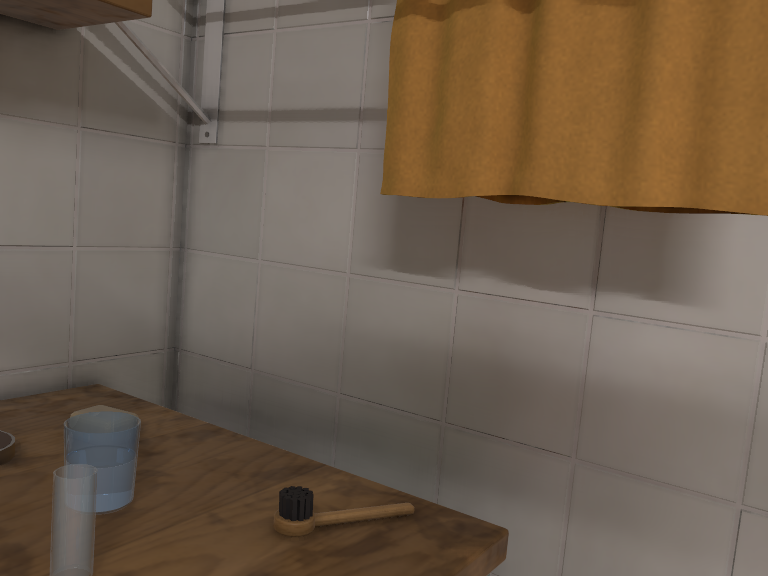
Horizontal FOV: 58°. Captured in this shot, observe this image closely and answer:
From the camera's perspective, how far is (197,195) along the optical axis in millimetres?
1004

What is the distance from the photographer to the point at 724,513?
62.4cm

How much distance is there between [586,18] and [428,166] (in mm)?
179

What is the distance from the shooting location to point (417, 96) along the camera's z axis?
63.7cm

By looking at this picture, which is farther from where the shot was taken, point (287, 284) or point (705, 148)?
point (287, 284)

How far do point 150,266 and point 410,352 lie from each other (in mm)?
423

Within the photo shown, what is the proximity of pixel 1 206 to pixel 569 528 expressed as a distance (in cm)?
73.0

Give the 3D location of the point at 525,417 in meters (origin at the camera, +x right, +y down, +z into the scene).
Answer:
(0.149, 0.136, 0.729)

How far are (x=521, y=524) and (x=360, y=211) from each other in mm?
400

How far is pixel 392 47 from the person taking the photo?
2.137ft

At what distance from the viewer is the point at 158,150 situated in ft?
3.203

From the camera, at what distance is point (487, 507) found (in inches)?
29.86

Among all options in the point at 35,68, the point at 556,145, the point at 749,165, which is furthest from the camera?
the point at 35,68

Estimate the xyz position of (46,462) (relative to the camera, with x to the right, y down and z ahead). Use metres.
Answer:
(-0.322, 0.167, 0.660)

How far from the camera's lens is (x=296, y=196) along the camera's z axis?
0.897 m

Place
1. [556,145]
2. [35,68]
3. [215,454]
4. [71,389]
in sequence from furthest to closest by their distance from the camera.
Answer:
[71,389] → [35,68] → [215,454] → [556,145]

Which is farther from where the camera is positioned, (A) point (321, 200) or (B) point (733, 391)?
(A) point (321, 200)

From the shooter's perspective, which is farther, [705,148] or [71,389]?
[71,389]

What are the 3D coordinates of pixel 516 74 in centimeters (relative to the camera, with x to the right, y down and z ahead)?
(11.2, -18.1, 58.7)

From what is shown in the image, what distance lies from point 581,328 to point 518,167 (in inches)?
7.67

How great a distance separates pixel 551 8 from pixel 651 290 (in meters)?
0.273

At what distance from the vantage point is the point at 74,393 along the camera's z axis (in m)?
0.887

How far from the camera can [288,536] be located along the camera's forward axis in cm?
55.5
